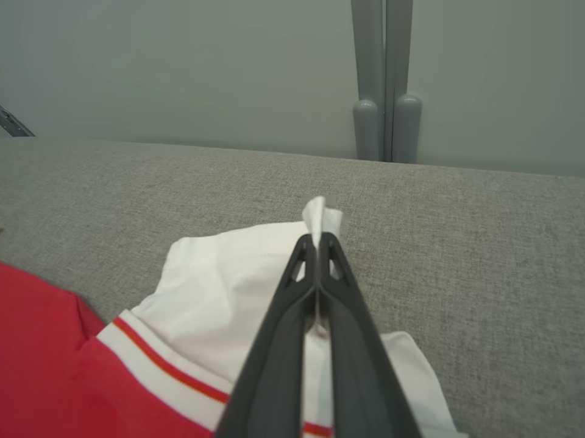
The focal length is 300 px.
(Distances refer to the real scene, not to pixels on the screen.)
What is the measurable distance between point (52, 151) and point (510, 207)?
0.386 meters

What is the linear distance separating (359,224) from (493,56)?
0.962ft

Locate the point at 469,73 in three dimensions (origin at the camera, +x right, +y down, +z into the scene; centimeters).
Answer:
(20.8, -17.1, 33.6)

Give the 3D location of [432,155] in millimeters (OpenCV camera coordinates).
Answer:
(214, -97, 446)

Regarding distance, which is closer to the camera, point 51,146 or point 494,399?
point 494,399

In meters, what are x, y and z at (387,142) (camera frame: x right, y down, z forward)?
(0.148, -0.119, 0.458)

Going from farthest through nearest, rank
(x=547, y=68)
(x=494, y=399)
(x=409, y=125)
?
(x=409, y=125), (x=547, y=68), (x=494, y=399)

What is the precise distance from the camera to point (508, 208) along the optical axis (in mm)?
159

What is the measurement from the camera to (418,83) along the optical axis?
370 millimetres

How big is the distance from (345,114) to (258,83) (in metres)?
0.139

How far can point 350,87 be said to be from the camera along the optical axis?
40.6 cm

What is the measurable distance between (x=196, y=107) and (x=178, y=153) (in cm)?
30.3

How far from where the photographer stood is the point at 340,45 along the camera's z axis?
369 mm

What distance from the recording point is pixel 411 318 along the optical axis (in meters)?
0.129

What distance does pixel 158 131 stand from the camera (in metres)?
0.594

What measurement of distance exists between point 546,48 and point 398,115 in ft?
0.565

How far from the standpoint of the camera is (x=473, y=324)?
0.123m

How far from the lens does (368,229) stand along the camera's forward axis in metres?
0.166

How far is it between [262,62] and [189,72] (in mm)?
127

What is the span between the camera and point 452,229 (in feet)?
0.513

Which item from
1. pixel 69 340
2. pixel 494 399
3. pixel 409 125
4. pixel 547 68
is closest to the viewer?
pixel 494 399

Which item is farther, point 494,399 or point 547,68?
point 547,68

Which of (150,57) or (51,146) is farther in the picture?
(150,57)
